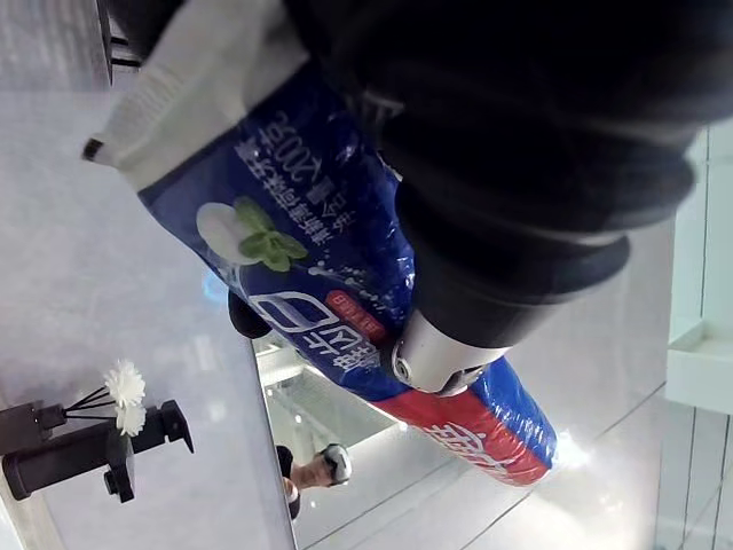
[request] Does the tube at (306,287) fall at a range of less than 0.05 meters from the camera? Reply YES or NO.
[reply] NO
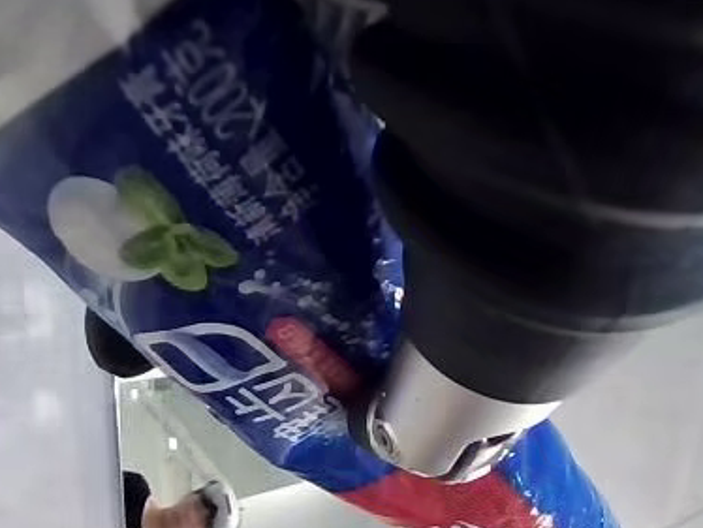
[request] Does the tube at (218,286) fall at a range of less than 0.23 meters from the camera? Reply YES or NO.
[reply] YES
